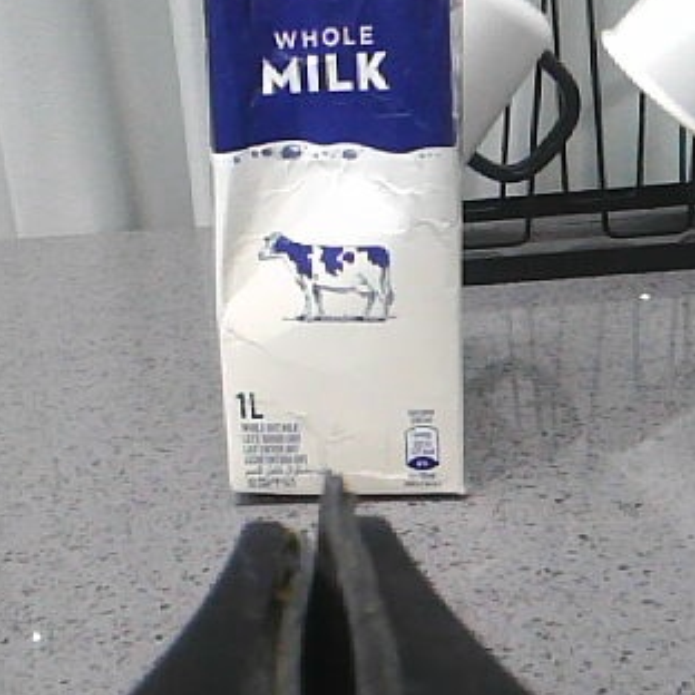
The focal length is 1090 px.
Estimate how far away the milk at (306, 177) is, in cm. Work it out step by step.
Physical size: about 7.1 cm
Opposite edges: (213, 185), (459, 165)
Apparent size = sqrt((459 - 213)^2 + (185 - 165)^2) = 247 px
Depth = focal length * physical size / apparent size = 1090 * 7.1 / 247 = 31.3 cm
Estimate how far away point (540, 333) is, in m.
0.49
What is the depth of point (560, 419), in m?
0.40
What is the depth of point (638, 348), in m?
0.46
